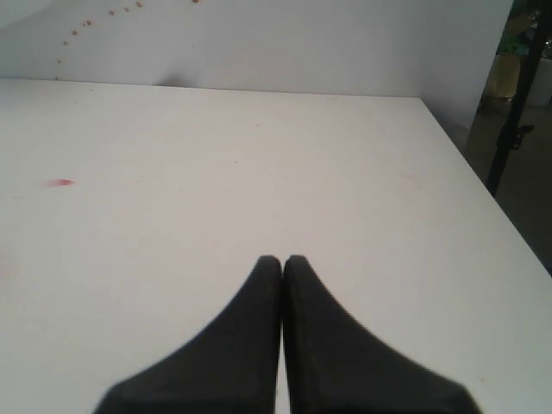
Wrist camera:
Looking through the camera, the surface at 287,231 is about 16 inches away.
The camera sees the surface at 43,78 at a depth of 29 inches.
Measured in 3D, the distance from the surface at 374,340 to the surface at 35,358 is 11 inches.
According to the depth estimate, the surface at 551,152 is 82 inches from the camera.
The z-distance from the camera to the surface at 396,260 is 15 inches.
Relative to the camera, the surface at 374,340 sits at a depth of 3 inches.
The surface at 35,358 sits 11 inches from the camera.
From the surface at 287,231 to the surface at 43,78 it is 22 inches.
